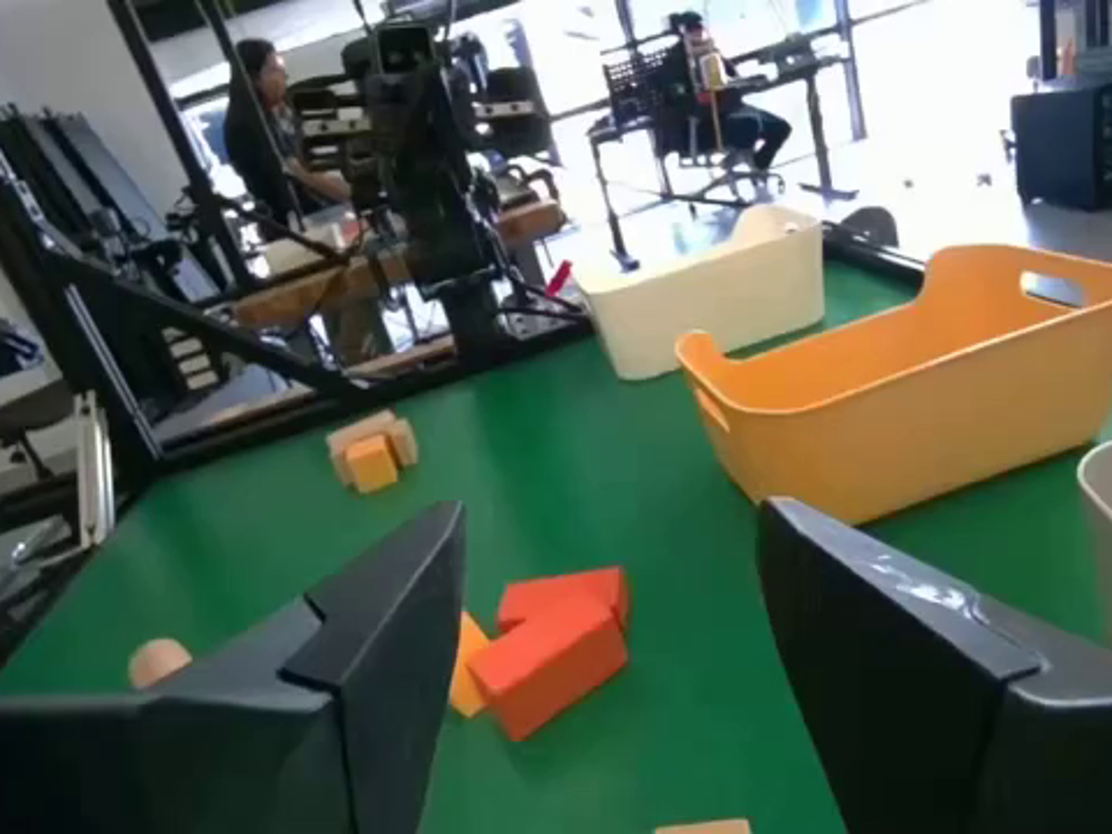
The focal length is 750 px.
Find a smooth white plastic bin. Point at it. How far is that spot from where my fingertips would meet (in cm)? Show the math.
Where the fingertips would meet: at (632, 538), depth ≈ 10.9 cm
Smooth white plastic bin: at (740, 290), depth ≈ 57.5 cm
Forward = object depth - fingertip depth = 57.5 - 10.9 = 46.6 cm
Right of the fingertips ≈ 12.8 cm
Down from the fingertips ≈ -11.0 cm
Straight-line distance = sqrt(forward^2 + right^2 + down^2) = sqrt(46.6^2 + 12.8^2 + (-11.0)^2) = 49.6 cm
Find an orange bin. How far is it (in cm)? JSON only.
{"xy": [957, 385], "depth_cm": 32.4}
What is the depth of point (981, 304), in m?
0.439
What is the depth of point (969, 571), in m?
0.314
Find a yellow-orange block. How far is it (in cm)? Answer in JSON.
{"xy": [466, 703], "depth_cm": 32.6}
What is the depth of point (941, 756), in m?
0.067
